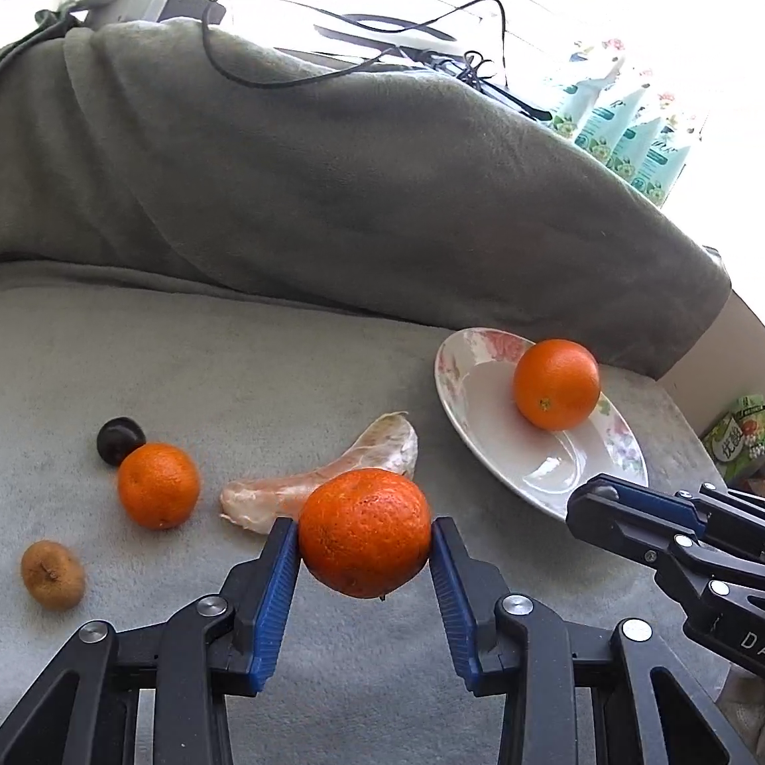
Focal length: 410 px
Check which of the grey back cushion and the tangerine at (366, 522) is farther from the camera.
=> grey back cushion
Would the tangerine at (366, 522) make it through a 0.067 metres-wide passage?
=> yep
Which is the far one, the plate or the small brown fruit?
=> plate
